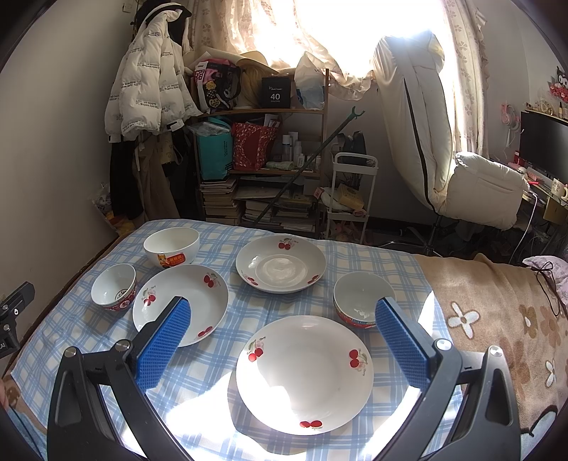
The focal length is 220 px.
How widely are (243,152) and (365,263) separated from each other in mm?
835

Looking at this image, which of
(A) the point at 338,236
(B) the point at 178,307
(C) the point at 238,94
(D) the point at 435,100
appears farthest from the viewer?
(A) the point at 338,236

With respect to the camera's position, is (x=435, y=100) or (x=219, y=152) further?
(x=219, y=152)

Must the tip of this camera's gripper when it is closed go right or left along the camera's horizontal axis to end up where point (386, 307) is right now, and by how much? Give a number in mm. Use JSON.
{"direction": "right", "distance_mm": 47}

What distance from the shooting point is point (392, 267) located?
464 millimetres

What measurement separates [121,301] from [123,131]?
0.71 metres

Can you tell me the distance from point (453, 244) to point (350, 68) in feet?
4.08

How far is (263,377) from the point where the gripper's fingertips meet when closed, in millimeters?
215

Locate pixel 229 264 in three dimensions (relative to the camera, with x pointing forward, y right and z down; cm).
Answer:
(46.2, -11.7, 6.4)

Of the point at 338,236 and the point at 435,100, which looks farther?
the point at 338,236

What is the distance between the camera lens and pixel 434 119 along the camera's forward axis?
1.696ft

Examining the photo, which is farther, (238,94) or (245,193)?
(245,193)

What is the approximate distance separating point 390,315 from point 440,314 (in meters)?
0.38

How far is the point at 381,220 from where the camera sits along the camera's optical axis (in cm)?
139.3

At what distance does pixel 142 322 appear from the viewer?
30.1 cm

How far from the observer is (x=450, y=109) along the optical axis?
49.4cm

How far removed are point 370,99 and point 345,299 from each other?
1.08 m

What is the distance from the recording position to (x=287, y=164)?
107.6cm

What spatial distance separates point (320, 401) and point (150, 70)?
1.19 meters

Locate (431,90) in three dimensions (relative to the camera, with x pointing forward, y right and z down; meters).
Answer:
(0.471, 0.482, -0.469)

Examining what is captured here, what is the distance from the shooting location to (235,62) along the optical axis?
81.0 centimetres

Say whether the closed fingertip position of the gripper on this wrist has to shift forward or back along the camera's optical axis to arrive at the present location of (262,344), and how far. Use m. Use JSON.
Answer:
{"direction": "forward", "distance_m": 0.168}

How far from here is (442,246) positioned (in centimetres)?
108.1

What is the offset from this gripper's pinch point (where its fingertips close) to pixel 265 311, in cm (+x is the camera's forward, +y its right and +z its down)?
(23.5, -3.3, 9.6)

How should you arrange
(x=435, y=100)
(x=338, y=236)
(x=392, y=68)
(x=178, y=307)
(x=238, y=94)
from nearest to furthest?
(x=178, y=307) < (x=435, y=100) < (x=392, y=68) < (x=238, y=94) < (x=338, y=236)

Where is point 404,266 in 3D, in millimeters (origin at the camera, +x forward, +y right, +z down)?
(473, 297, 76)

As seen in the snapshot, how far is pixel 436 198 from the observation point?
2.157 feet
